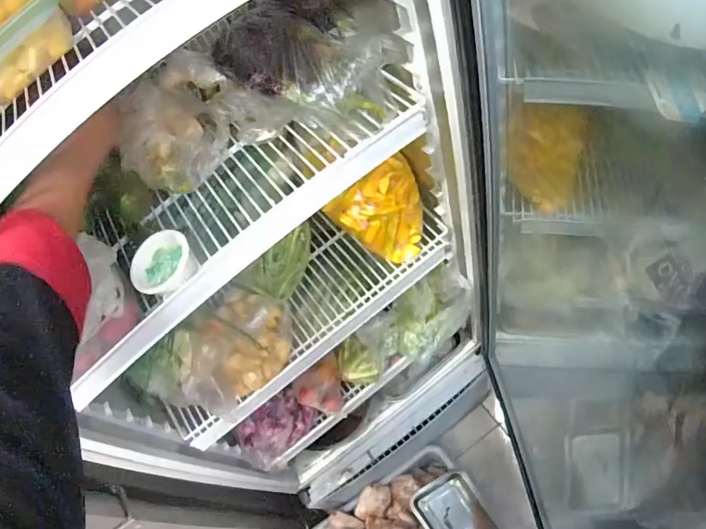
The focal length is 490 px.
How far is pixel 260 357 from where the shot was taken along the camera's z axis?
2.412ft

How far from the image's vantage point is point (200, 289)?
0.492 m

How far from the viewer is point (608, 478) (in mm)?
1212

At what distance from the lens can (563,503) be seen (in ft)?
3.972

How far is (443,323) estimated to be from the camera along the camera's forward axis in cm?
96.8

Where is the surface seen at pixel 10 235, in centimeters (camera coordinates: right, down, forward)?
(-26.1, -3.0, 30.5)

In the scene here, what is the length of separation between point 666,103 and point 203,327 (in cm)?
105.7

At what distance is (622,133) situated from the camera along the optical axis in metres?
0.967

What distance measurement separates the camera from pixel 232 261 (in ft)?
1.666

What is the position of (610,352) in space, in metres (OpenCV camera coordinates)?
(0.716, 0.231, 1.205)

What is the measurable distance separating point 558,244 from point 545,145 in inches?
12.27

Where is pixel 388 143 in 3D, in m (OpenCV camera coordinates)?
(0.038, -0.134, 0.528)

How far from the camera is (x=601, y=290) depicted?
116.9 cm

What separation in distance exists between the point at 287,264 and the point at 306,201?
10.78 inches

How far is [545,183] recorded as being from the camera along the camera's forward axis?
2.510 ft

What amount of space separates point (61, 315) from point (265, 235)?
0.820 feet
